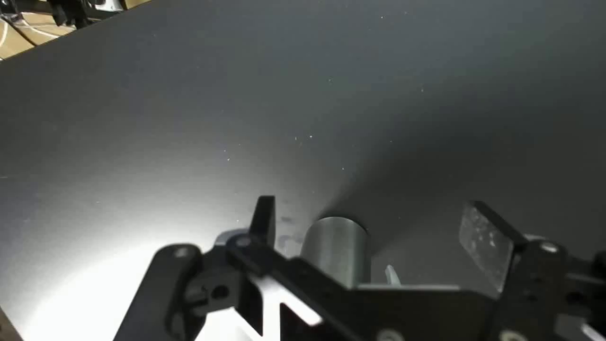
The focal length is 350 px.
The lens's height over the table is 43.1 cm.
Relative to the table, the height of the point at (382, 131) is 0.0 cm.
